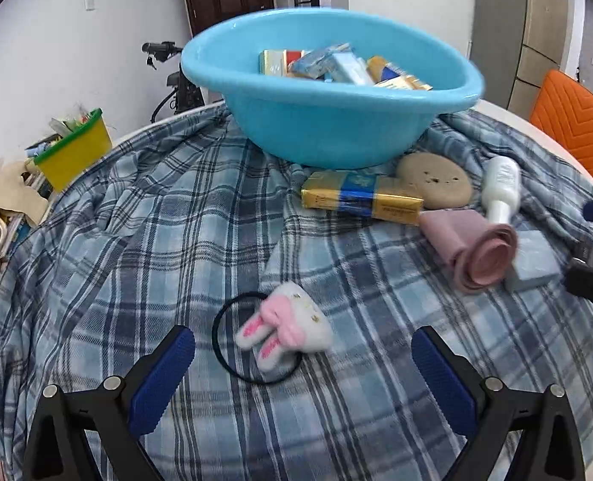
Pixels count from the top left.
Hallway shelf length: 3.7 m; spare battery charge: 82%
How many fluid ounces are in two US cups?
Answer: 16 fluid ounces
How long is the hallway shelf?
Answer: 3.7 m
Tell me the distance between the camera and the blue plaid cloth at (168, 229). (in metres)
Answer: 0.198 m
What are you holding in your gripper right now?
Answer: Nothing, the gripper is open and empty.
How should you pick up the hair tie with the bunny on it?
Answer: Gently pinch the plush bunny.
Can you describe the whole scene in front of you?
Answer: A surface covered with a blue plaid cloth holds a light blue basin with several small boxes and packets in it. Near the basin are a gold and blue box, a round beige object, a white bottle, a rolled pink cloth and a pale blue block, while a bunny hair tie lies closer to me. In the background there are a yellow container, part of a bicycle and something orange with a quilted look.
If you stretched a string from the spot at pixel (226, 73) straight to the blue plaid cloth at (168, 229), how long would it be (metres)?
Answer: 0.129 m
